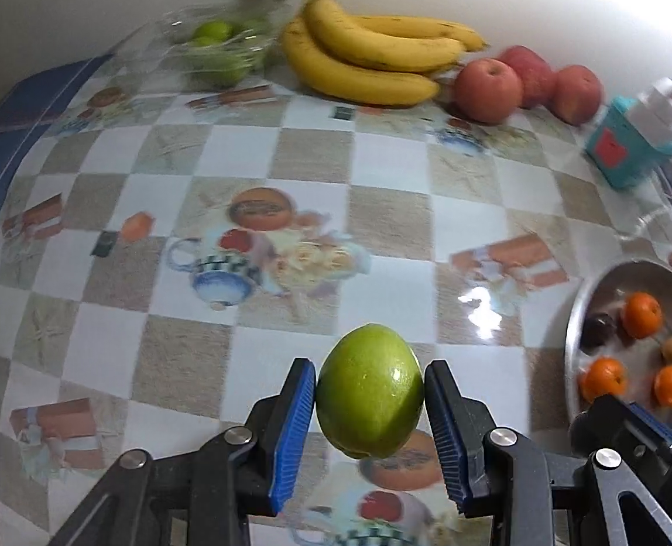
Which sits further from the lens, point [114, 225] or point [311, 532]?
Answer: Point [114, 225]
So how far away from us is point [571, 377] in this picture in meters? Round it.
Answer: 0.19 metres
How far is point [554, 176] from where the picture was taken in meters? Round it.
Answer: 0.31 metres
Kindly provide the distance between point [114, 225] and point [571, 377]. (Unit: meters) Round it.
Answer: 0.36 metres
